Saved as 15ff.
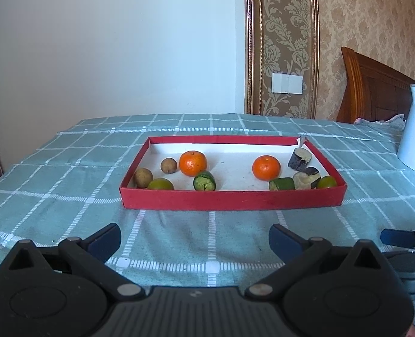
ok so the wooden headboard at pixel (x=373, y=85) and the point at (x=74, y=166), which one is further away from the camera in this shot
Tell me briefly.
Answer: The wooden headboard at pixel (x=373, y=85), I'd say.
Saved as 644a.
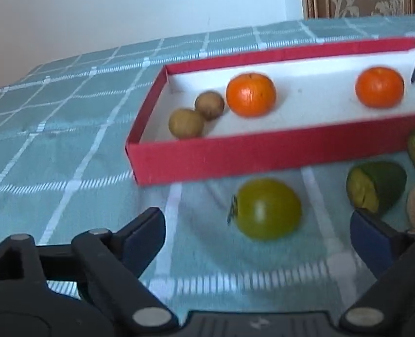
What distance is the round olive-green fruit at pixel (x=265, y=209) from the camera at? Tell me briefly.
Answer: About 7.1 in from the camera.
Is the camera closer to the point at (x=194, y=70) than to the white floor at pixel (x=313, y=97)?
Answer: No.
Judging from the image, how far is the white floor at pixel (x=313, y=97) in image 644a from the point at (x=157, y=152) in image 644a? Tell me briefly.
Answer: They're about 7.0 in apart.
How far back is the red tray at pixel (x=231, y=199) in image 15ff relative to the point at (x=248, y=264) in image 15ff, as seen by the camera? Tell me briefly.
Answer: 2.5 in, approximately.
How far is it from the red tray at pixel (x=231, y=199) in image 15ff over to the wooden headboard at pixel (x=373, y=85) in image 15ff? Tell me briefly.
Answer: About 53.8 in.
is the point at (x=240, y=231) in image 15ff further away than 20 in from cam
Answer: No.
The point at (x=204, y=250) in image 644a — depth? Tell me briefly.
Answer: Estimated at 7.8 in.
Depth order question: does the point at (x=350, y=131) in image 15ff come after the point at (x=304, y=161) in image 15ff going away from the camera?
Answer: Yes.
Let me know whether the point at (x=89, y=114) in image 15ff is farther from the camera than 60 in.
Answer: No.
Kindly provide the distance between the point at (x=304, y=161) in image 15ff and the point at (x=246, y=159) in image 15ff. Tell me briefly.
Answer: About 4.3 in, straight-line.
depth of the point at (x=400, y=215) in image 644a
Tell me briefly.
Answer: About 7.4 in.
